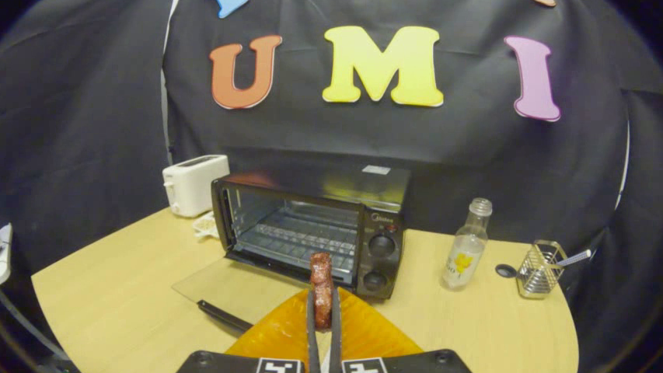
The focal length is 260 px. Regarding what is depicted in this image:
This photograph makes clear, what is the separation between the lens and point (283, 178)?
0.478m

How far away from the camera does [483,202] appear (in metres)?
0.378

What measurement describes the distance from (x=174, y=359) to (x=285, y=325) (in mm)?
340

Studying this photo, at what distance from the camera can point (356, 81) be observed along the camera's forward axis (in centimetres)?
67.1

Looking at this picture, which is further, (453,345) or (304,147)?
(304,147)

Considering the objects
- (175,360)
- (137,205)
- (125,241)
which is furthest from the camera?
(137,205)

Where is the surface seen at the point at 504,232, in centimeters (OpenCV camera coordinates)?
(57.6, 16.6, 66.6)

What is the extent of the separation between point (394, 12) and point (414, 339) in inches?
35.89

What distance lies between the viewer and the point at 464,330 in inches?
12.27

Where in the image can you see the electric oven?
(307, 235)

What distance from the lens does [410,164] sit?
69.6cm

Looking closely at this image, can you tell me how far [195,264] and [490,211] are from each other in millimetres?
628

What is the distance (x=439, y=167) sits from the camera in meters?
0.675

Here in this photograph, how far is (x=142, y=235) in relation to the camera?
2.003 feet

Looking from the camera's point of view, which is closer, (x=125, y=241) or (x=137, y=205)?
(x=125, y=241)

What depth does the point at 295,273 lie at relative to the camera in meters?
0.436

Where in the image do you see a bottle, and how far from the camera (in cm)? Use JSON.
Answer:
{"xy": [468, 244], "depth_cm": 38.7}

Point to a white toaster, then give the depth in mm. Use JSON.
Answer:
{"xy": [194, 183], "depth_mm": 736}

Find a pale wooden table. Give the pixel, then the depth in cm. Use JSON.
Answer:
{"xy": [130, 305], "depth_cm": 32.6}

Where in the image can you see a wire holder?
[539,271]

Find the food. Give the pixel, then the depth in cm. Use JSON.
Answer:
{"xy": [320, 286], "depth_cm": 12.6}

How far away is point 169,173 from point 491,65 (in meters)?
1.074

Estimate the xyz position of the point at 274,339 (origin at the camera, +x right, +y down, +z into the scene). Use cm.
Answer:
(-2.2, 7.0, 8.1)
